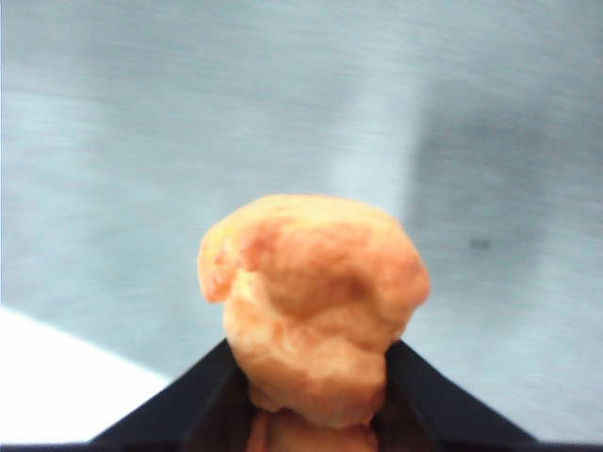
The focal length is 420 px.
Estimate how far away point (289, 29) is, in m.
0.221
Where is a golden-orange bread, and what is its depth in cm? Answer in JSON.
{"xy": [321, 278], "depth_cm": 8.0}
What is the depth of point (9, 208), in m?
0.311
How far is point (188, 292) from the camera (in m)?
0.261
